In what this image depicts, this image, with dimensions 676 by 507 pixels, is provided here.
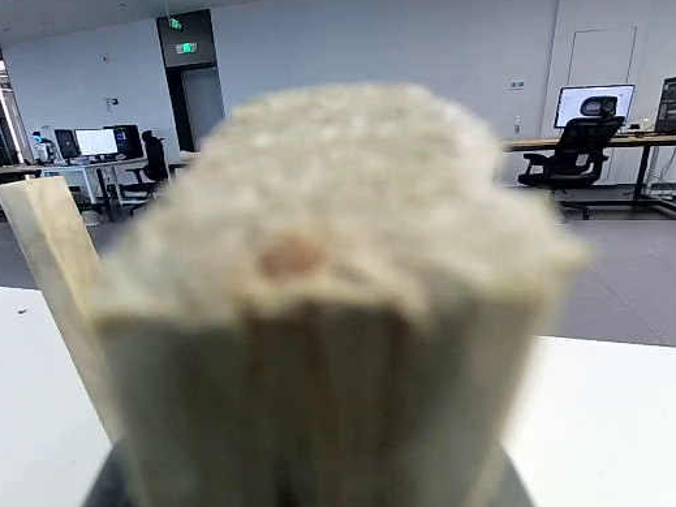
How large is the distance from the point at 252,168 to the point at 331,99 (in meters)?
0.029

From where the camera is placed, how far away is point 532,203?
7.1 cm

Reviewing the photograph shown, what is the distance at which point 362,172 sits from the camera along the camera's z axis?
70 mm

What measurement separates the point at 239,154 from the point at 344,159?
0.068ft

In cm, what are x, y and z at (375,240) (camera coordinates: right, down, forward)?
(0.5, -0.2, 5.8)

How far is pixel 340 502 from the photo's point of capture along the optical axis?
6.0 centimetres

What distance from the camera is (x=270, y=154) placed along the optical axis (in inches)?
2.95

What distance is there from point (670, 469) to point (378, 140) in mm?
309

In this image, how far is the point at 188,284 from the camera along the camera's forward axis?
55 millimetres

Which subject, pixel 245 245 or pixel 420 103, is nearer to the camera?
pixel 245 245

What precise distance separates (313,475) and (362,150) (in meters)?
0.056

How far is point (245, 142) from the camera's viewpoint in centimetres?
7.9

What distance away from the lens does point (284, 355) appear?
2.10 inches

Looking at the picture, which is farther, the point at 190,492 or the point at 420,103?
the point at 420,103

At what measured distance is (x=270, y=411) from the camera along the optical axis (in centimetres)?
5.6

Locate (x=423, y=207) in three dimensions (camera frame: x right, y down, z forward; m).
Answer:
(0.013, -0.007, 0.063)

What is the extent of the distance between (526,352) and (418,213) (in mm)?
26

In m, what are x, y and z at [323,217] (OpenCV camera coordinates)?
(-0.002, -0.006, 0.061)

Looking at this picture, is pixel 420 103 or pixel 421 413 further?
pixel 420 103

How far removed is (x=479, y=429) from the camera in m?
0.060
